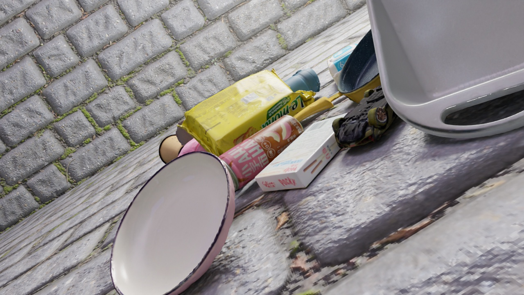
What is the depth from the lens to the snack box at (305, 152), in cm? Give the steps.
Opposite edges: (262, 191), (345, 113)
Real size across the view ≈ 16.0 cm
Apparent size = √((345 − 262)² + (191 − 113)²) = 114 px
Focal length ≈ 380 px
Depth = focal length × real size / apparent size = 380 × 16.0 / 114 = 53.3 cm
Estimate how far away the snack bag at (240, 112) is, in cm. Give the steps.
Opposite edges: (193, 138), (315, 72)
Real size across the view ≈ 27.4 cm
Apparent size = √((315 − 193)² + (138 − 72)²) = 139 px
Depth = focal length × real size / apparent size = 380 × 27.4 / 139 = 74.9 cm
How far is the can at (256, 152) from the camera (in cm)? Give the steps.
Opposite edges: (229, 172), (302, 126)
Real size across the view ≈ 13.4 cm
Apparent size = √((302 − 229)² + (172 − 126)²) = 86 px
Depth = focal length × real size / apparent size = 380 × 13.4 / 86 = 59.2 cm
